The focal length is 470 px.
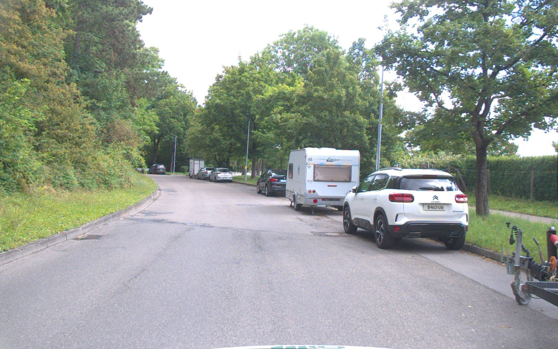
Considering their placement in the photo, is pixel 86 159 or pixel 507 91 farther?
pixel 86 159

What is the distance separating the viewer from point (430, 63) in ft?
47.2

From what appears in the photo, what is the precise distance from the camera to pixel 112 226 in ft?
41.7

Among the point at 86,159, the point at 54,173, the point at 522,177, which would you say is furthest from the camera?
the point at 522,177

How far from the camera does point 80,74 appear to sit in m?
25.6

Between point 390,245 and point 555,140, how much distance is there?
21.1 m

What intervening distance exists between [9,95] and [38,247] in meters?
6.60

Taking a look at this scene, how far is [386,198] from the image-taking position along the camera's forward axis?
1007 cm

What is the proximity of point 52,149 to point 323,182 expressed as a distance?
9.70 m

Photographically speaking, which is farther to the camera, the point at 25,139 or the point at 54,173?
the point at 54,173

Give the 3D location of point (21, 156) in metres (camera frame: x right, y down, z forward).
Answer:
(-6.92, -0.37, 12.37)

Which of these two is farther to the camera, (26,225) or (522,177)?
(522,177)

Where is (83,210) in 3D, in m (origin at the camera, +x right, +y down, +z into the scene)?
(-5.62, 1.05, 13.18)

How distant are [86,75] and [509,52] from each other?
21.9 m

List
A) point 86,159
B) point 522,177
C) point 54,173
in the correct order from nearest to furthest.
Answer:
point 54,173
point 86,159
point 522,177

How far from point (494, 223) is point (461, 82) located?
14.0ft

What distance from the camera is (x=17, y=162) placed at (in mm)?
12439

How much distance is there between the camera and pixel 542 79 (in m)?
13.8

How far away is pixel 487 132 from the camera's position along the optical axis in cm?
1675

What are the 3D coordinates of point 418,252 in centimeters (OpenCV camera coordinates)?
(276, 157, 959)

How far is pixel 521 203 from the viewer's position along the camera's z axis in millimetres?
22718

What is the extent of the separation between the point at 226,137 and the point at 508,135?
47539 mm

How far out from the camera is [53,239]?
927 centimetres
